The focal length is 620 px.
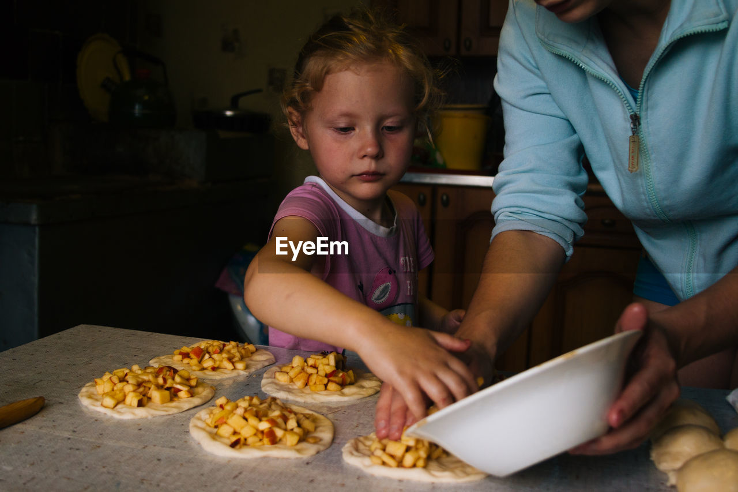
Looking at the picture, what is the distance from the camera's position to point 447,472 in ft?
2.27

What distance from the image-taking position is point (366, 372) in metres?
1.03

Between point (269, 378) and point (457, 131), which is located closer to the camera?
point (269, 378)

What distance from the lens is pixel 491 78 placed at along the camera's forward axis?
2.95 meters

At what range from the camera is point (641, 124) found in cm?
96

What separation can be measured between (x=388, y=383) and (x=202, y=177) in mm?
1992

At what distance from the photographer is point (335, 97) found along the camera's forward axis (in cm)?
117

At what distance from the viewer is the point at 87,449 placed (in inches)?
28.9

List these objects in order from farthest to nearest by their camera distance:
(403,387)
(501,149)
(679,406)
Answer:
1. (501,149)
2. (679,406)
3. (403,387)

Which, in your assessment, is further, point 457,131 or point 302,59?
point 457,131

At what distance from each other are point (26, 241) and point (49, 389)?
3.61 feet

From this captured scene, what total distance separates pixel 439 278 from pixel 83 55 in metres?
1.77

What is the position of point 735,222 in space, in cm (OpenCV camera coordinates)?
(60, -4, 103)

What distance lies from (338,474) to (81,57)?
252 centimetres

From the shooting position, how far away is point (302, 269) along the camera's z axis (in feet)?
3.01

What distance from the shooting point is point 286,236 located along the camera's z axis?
103cm

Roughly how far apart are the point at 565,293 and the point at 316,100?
149cm

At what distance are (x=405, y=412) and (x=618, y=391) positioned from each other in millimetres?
229

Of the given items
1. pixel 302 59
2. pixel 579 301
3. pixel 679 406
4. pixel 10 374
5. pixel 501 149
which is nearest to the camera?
pixel 679 406

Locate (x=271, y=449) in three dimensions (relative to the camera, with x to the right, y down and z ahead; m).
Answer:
(-0.12, 0.24, 0.74)

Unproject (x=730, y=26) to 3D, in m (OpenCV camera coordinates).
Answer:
(0.48, -0.29, 0.82)

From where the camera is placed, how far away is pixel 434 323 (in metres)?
1.34

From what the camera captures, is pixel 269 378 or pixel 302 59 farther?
pixel 302 59
